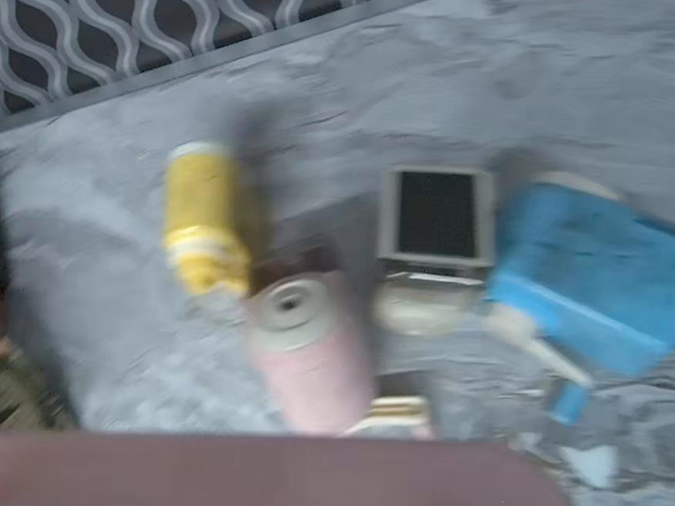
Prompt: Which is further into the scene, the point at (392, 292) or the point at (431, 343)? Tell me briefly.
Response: The point at (431, 343).

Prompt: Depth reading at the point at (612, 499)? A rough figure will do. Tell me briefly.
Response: Estimated at 0.29 m.

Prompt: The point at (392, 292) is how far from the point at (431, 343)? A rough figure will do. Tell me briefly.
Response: Approximately 0.07 m.

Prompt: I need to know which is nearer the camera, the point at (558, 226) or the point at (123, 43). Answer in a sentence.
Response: I'd say the point at (558, 226).

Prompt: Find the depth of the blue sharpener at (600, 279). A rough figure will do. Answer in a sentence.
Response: It's 0.26 m away.

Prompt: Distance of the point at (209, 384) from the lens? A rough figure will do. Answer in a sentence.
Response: It's 0.34 m away.

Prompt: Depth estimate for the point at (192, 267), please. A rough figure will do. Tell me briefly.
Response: Looks like 0.29 m.

